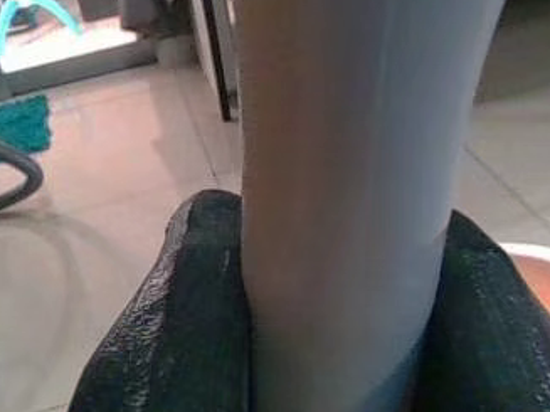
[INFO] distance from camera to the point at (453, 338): 6.3 cm.
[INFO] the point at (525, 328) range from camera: 6.2 cm.
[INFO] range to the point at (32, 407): 98.2 cm.
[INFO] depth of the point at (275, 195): 6.3 cm.
